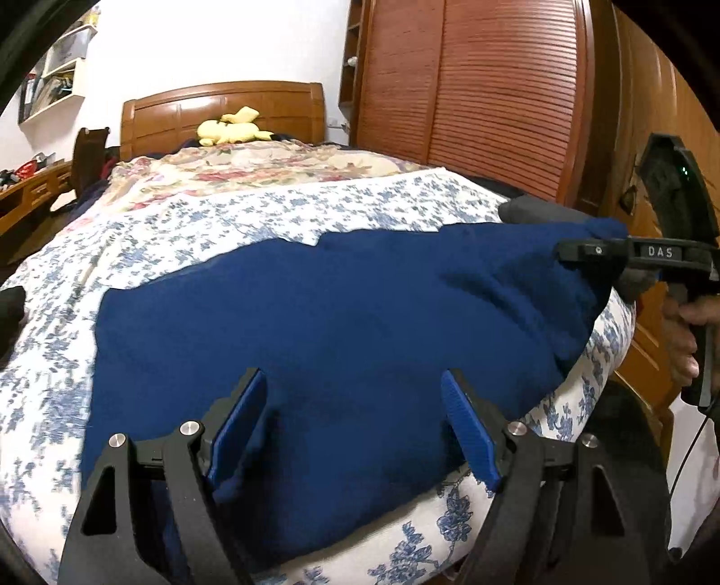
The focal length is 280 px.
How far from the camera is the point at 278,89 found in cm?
141.8

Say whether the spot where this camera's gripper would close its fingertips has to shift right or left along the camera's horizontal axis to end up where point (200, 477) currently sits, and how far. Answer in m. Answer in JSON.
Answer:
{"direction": "left", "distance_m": 0.040}

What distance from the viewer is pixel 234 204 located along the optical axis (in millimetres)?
542

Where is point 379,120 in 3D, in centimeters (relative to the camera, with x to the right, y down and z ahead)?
(14.3, -104.1, 133.3)

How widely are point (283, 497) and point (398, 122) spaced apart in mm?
1536

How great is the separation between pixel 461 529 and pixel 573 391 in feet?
0.56

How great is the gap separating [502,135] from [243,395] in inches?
42.71

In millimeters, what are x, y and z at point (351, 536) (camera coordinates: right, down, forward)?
(-1, 118, 104)

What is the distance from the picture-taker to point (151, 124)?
1.09m

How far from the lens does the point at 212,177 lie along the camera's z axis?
815 millimetres

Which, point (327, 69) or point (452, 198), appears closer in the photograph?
point (452, 198)

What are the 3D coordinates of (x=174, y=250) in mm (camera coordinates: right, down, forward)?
(-272, -79, 354)

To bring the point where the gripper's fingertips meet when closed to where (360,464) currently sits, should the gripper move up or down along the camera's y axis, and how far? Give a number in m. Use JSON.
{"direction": "down", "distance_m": 0.034}

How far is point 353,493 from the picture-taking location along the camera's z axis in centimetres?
9.6

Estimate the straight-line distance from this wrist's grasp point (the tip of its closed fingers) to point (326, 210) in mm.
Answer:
460

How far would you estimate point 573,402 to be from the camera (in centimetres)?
18.1

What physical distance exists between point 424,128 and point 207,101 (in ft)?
4.40

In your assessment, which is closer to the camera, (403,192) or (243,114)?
(403,192)

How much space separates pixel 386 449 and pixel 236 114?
6.008ft

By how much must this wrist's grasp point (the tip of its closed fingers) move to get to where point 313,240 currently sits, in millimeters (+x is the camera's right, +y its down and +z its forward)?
(-60, -129, 276)

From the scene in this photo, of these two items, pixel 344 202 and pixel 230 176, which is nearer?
pixel 344 202

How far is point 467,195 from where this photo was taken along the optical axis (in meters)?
0.69

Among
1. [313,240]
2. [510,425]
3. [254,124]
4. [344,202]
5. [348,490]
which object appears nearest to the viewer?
[510,425]

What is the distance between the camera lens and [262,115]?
1.44m

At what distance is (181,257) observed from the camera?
34.0cm

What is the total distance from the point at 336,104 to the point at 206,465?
7.414 feet

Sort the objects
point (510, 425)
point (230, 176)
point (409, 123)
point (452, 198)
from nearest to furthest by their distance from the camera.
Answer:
point (510, 425), point (452, 198), point (230, 176), point (409, 123)
